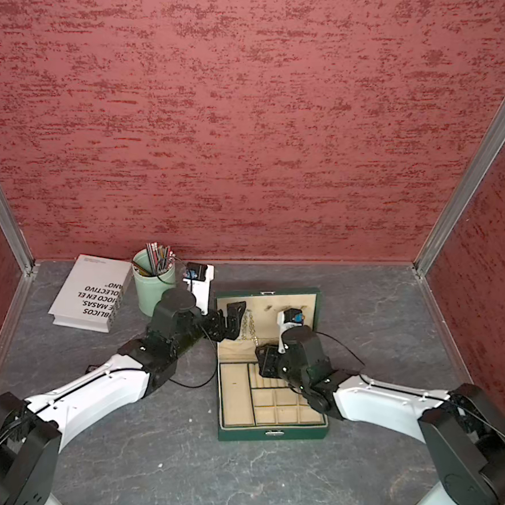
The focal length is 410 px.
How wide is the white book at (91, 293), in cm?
16.4
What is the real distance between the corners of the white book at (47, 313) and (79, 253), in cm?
20.6
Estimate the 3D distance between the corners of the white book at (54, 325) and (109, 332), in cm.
15.7
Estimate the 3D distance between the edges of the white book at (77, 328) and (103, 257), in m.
0.226
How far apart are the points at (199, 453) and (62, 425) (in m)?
0.472
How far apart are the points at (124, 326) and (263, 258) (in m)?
0.471
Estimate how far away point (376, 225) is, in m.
1.172
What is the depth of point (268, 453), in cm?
88.1
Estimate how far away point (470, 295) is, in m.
1.065
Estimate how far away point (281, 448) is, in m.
0.889
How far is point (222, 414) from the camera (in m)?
0.871
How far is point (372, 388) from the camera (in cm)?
61.6
